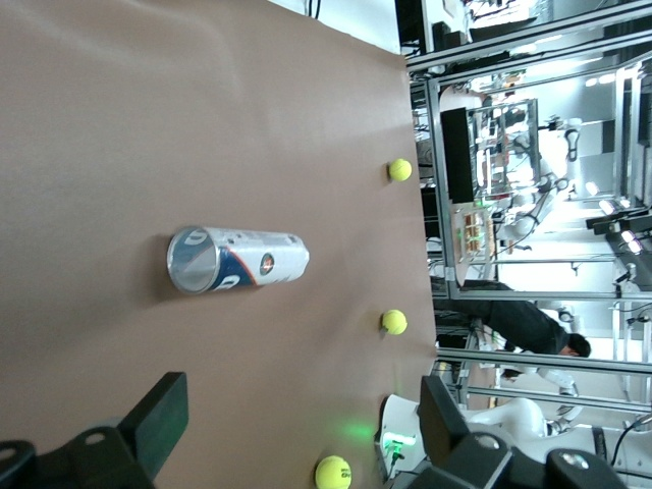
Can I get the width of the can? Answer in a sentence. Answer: The physical width of the can comes out to 70 mm.
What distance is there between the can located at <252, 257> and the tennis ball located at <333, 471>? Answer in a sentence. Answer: The 3D distance between the can located at <252, 257> and the tennis ball located at <333, 471> comes to 454 mm.
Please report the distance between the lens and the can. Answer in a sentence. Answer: The range from the camera to the can is 509 mm.
